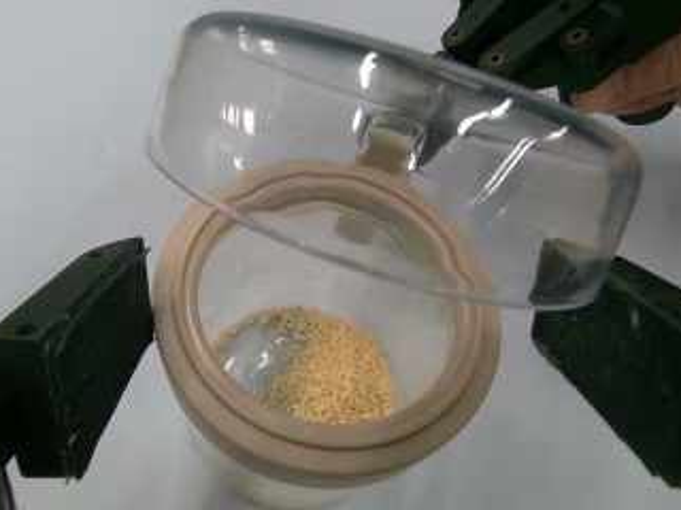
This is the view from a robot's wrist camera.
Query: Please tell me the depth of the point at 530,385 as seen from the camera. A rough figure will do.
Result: around 20 centimeters
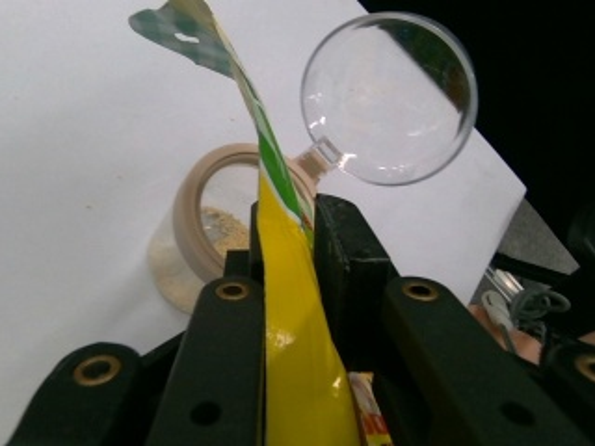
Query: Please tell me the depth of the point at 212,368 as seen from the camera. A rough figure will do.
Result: around 6 centimeters
